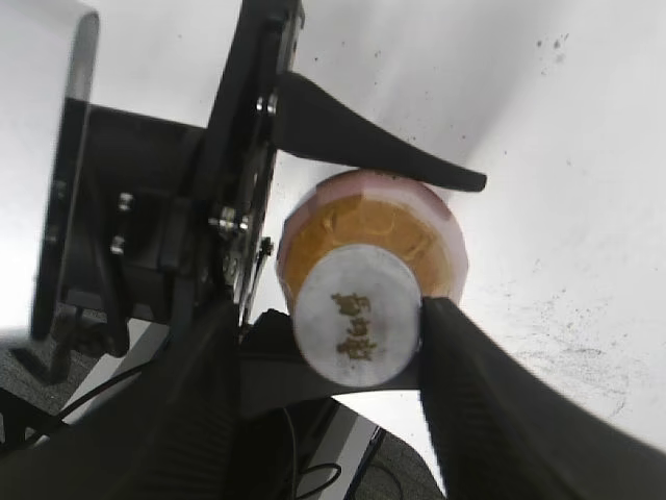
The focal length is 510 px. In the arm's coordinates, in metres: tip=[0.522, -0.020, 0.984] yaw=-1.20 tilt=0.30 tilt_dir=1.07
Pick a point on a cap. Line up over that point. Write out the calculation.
Cap: pixel (356, 318)
Where the gripper would land: (330, 337)
Offset right in the picture ≈ 0.007 m
Offset up in the picture ≈ 0.008 m
Picture right, in the arm's axes = (cos(yaw), sin(yaw)) = (cos(-1.20), sin(-1.20)) = (0.362, -0.932)
Picture up, in the arm's axes = (-sin(yaw), cos(yaw)) = (0.932, 0.362)
Move = offset right × picture right + offset up × picture up = 0.007 × (0.362, -0.932) + 0.008 × (0.932, 0.362) = (0.010, -0.004) m
New position = tip + move = (0.522, -0.020) + (0.010, -0.004) = (0.532, -0.024) m
Length of the move = √(0.010² + (-0.004)²) = 0.011 m
Lined up to begin with (within 0.02 m)? 0.011 < 0.02, so yes
